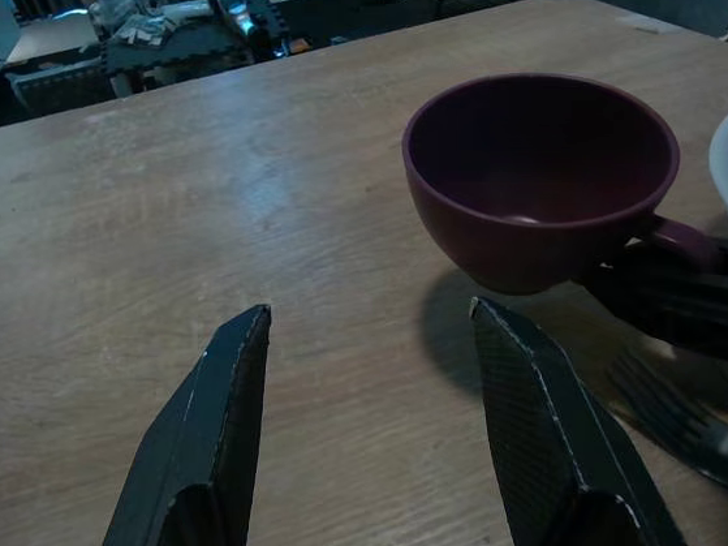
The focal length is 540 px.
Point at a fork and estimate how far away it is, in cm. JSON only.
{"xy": [671, 411], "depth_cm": 18.4}
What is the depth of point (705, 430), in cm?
17.8
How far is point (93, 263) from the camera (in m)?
0.302
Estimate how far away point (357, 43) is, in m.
0.525
